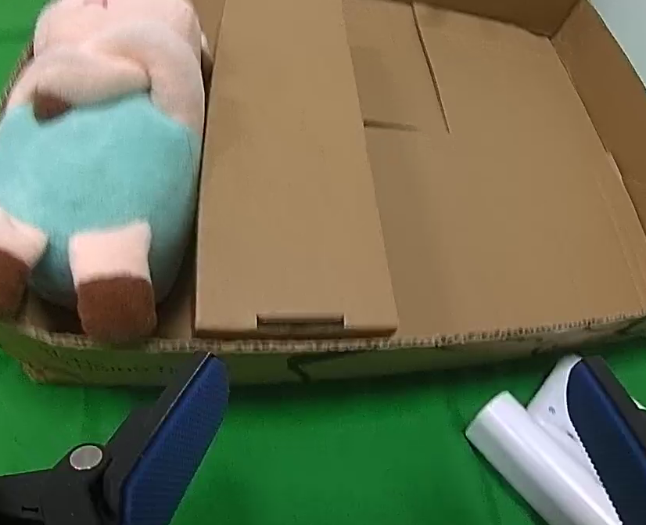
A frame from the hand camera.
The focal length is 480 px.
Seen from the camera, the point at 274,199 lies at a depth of 19.8 cm.
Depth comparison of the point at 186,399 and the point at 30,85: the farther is the point at 30,85.
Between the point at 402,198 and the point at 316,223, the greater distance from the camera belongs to the point at 402,198.
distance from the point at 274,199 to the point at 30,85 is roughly 11.5 cm
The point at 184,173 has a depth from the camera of 18.2 cm.
